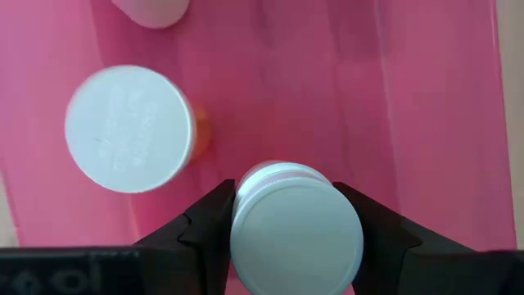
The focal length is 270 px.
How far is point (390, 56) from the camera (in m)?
0.160
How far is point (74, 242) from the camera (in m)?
0.164
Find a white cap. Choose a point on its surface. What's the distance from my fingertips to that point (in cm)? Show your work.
Where the fingertips would meet: at (288, 196), depth ≈ 11.0 cm
White cap: at (129, 120), depth ≈ 9.3 cm
Forward = object depth - fingertip depth = 9.3 - 11.0 = -1.7 cm
Right of the fingertips ≈ -5.7 cm
Down from the fingertips ≈ -3.0 cm
Straight-line distance = sqrt(forward^2 + right^2 + down^2) = sqrt((-1.7)^2 + (-5.7)^2 + (-3.0)^2) = 6.7 cm
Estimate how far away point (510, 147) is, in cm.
16.9
